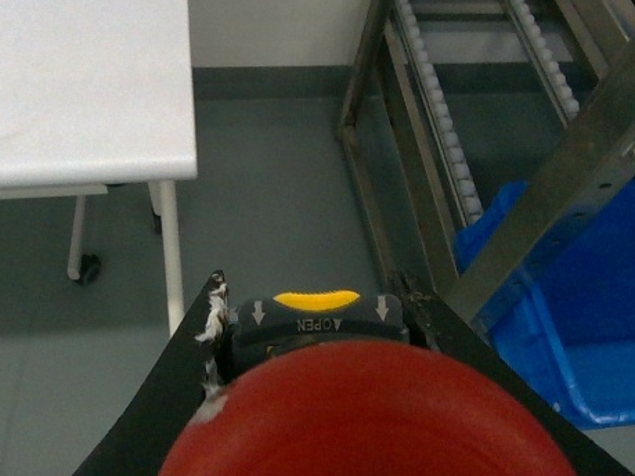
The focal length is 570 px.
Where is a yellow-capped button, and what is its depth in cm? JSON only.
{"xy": [331, 300], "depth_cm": 8.8}
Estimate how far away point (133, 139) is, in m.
0.441
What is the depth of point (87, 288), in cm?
112.4
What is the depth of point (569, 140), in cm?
54.6
